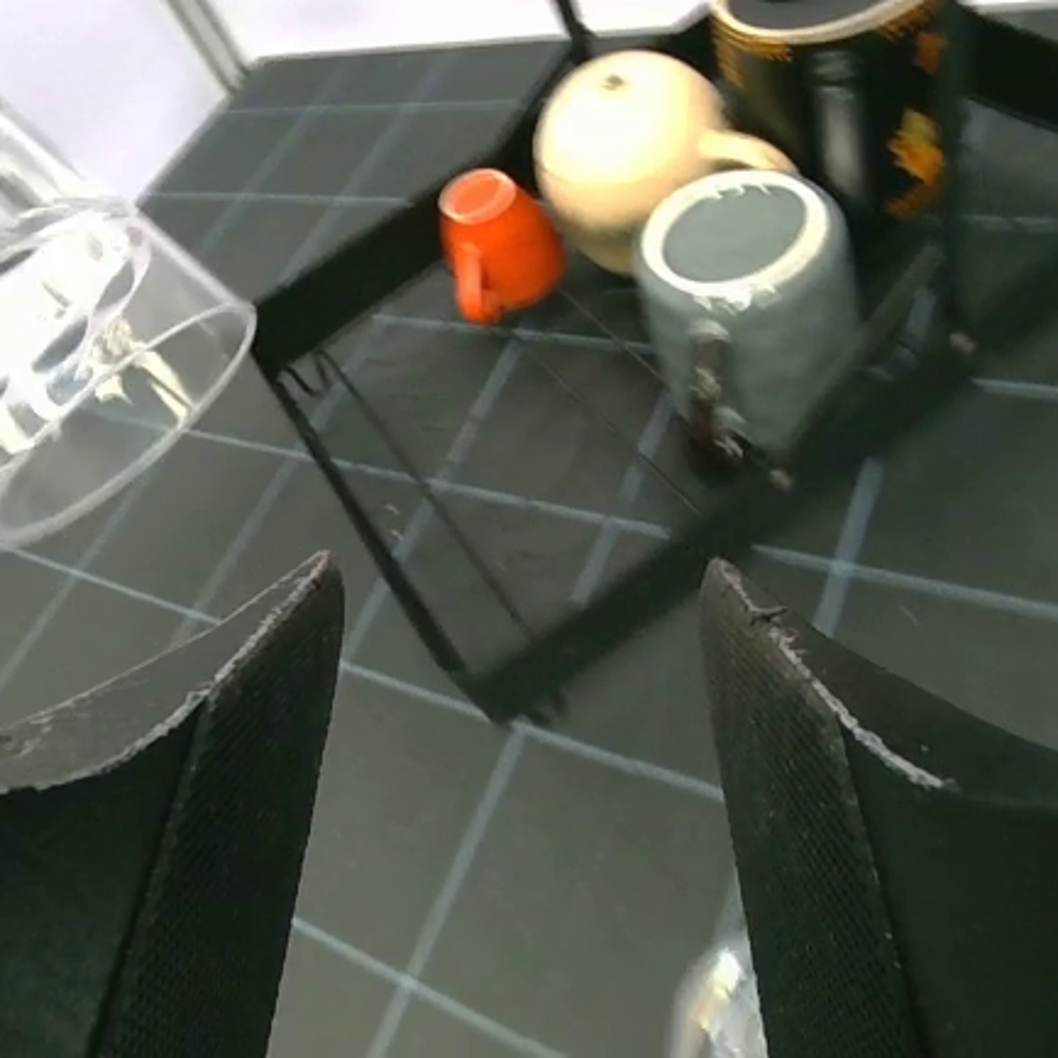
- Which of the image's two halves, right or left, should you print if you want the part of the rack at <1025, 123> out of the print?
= left
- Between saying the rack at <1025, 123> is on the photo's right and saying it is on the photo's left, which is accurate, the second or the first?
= the first
